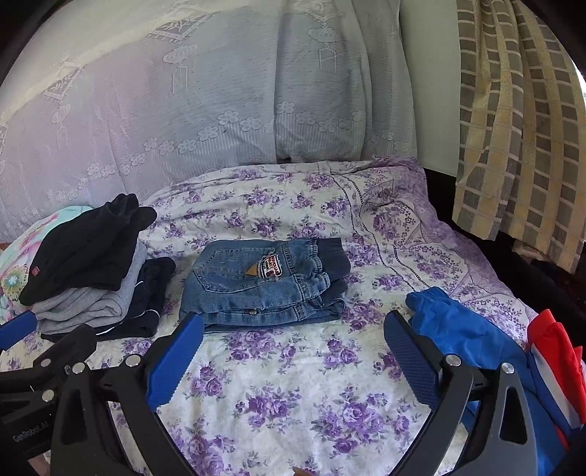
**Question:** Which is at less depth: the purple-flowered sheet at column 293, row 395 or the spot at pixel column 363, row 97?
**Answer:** Measured from the camera, the closer of the purple-flowered sheet at column 293, row 395 and the spot at pixel column 363, row 97 is the purple-flowered sheet at column 293, row 395.

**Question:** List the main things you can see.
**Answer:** Folded clothes, a bed sheet, curtains and black grippers.

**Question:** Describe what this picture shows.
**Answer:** Two black grippers reach over a bed where folded denim sits in the middle, with a stack of folded dark and grey clothes on the left and blue and red clothing on the right.

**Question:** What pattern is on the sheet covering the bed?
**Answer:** It has purple flowers on a white background.

